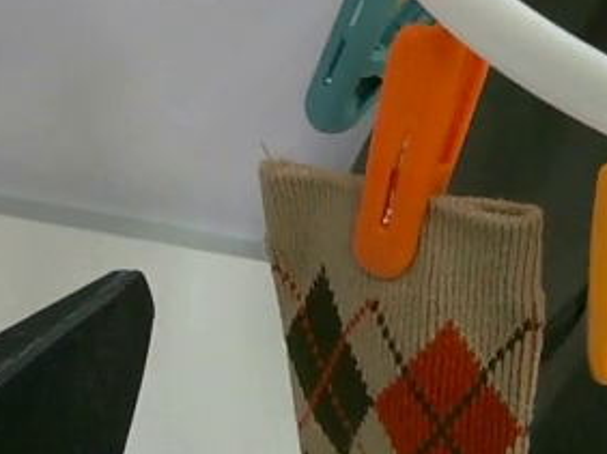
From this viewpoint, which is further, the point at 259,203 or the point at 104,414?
the point at 259,203

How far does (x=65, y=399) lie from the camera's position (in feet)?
0.39

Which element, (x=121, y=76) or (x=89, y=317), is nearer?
(x=89, y=317)

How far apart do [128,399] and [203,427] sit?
49.0cm

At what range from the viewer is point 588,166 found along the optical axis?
486 millimetres

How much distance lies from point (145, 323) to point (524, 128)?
0.41 m

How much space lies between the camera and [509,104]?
52.4 cm

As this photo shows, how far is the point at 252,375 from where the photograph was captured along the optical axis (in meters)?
0.66

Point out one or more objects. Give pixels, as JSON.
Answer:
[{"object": "orange peg", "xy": [407, 151]}]

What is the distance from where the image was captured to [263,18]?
608 millimetres

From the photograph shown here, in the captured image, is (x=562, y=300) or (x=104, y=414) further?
(x=562, y=300)

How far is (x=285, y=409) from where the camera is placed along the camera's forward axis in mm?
644

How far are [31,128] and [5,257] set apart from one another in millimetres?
103

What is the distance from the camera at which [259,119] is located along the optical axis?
67.2cm

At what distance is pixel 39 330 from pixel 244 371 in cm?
55.0

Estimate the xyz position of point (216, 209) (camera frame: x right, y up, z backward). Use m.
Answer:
(-0.074, 0.016, -0.739)

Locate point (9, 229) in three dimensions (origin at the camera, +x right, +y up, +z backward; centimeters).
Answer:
(-23.3, -0.1, -69.4)

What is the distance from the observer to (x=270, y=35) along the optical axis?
61.6cm
